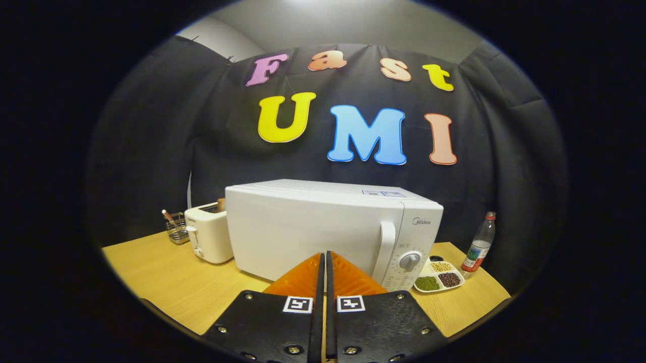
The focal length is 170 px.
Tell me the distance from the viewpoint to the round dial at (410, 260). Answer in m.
approx. 0.218 m
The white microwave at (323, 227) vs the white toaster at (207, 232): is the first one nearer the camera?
yes
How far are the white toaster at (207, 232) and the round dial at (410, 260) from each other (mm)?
approx. 421 mm
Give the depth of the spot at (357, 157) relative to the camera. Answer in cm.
approx. 67.8 cm
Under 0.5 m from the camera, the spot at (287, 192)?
yes
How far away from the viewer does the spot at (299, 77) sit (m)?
approx. 0.723 m
